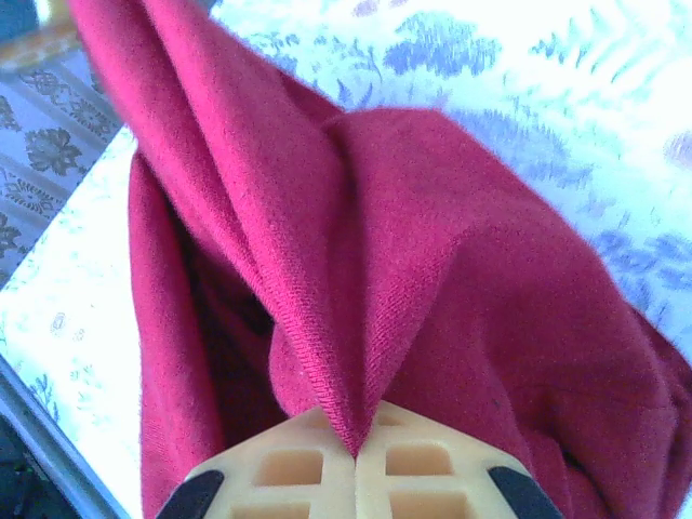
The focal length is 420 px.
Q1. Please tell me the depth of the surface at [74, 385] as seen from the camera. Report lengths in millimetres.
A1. 412 mm.

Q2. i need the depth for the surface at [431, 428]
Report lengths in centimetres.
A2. 8 cm.

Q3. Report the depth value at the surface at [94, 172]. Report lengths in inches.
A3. 22 in.

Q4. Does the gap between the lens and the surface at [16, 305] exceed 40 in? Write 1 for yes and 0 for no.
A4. 0

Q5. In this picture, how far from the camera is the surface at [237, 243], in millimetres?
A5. 84 mm.

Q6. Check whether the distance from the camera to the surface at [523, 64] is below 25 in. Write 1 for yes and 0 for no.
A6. 1

